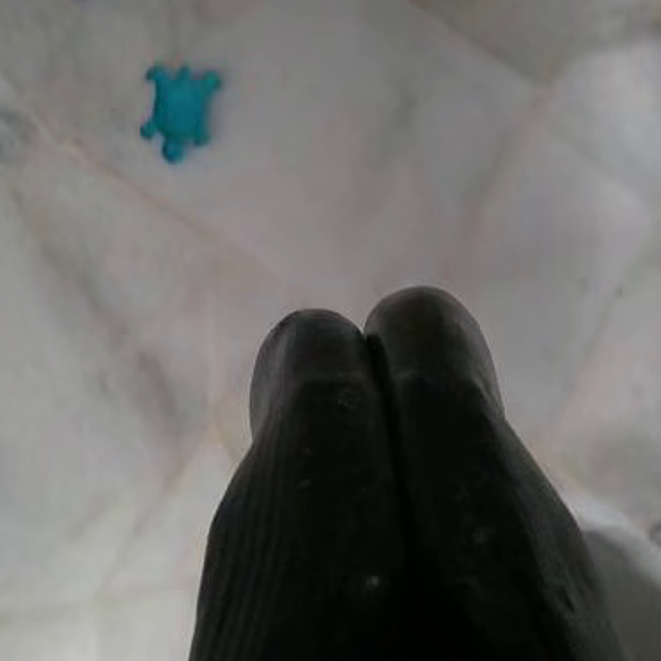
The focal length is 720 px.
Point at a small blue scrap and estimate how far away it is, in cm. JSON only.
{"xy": [179, 110], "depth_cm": 67.0}
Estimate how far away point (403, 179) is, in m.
0.67
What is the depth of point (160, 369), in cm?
67.0
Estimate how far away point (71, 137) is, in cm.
69.5
